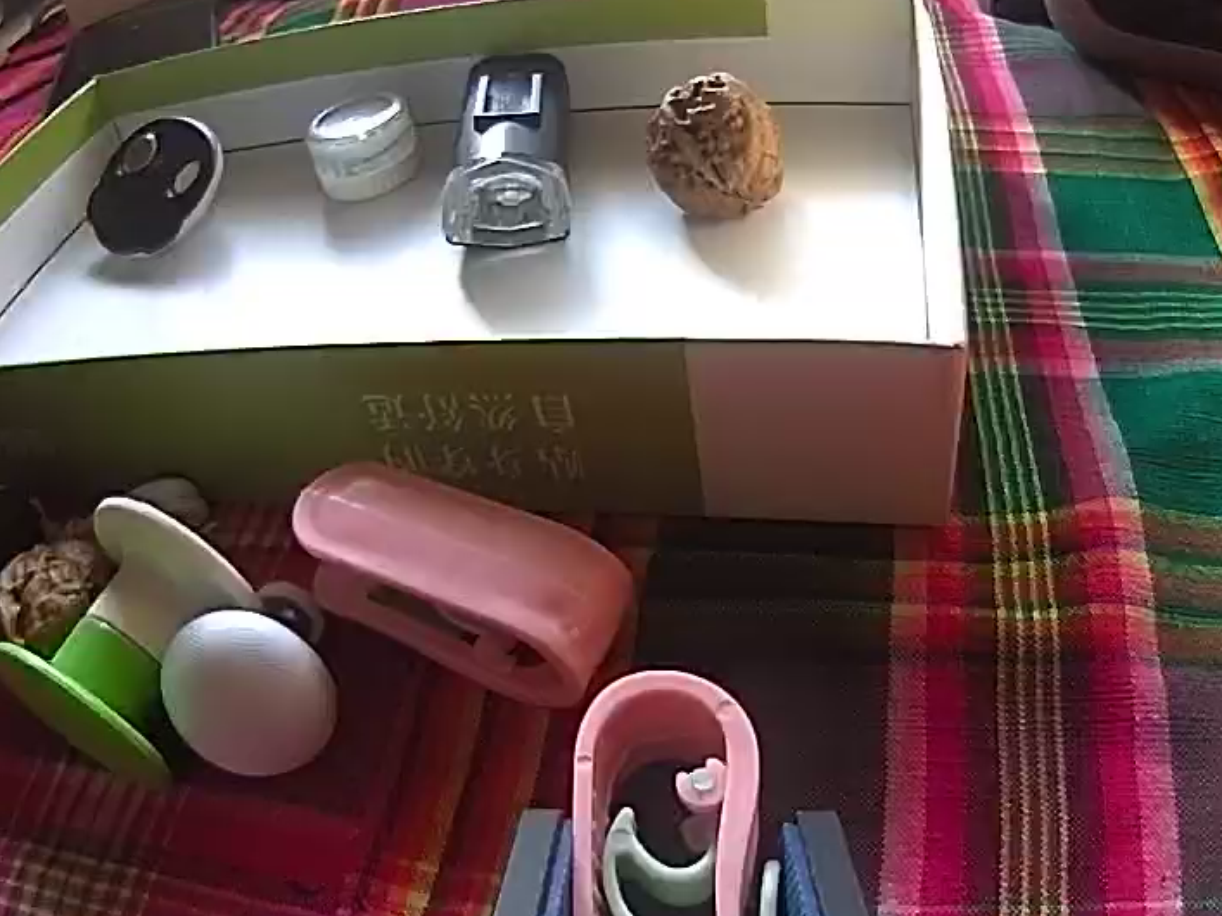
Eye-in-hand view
**Question:** Looking at the gripper camera image, is the pink case near (496, 591) wider than 4cm? Write 1 for yes and 0 for no.
**Answer:** 0

**Question:** Seen in the photo, is the pink case near (496, 591) positioned left or right of the green-rimmed white box near (775, 365)?
**Answer:** left

**Question:** The green-rimmed white box near (775, 365) is the goal: which vertical direction on screen gets the pink case near (496, 591) there?
**Answer:** up

**Question:** In the image, should the pink clip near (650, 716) move up or down to reach the green-rimmed white box near (775, 365)?
**Answer:** up

